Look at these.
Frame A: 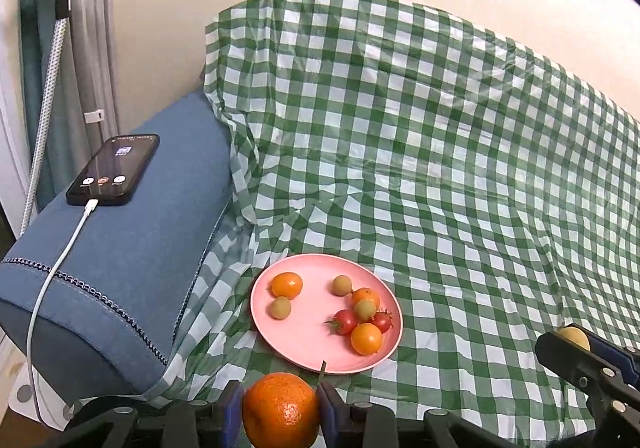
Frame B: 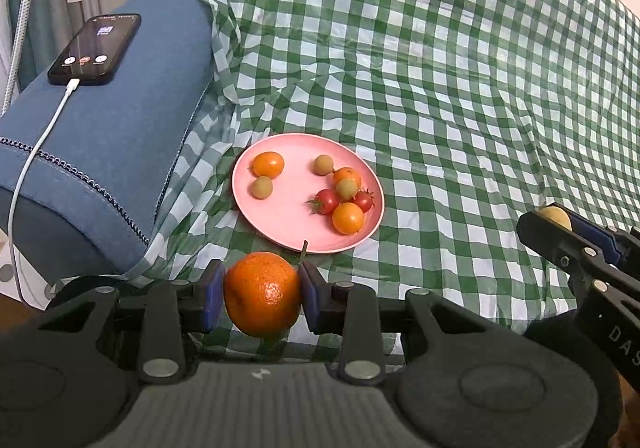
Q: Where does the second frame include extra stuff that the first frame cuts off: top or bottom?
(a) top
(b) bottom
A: (b) bottom
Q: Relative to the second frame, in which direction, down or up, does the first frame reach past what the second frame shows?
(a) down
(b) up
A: (b) up
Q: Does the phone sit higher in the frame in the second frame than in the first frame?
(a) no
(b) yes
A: (b) yes
